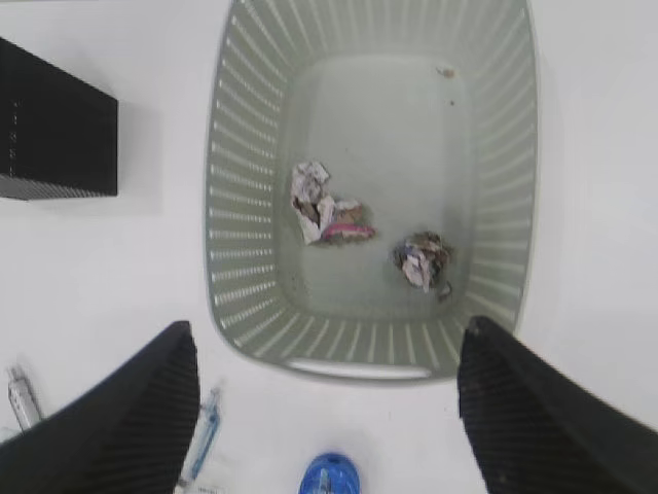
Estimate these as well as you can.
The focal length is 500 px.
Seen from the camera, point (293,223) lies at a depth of 0.33 meters.
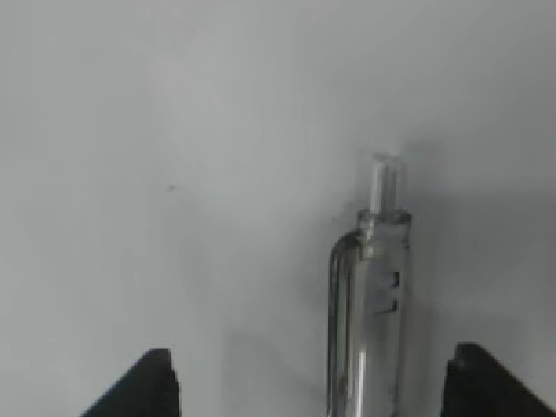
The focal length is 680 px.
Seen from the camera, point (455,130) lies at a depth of 0.13 meters.
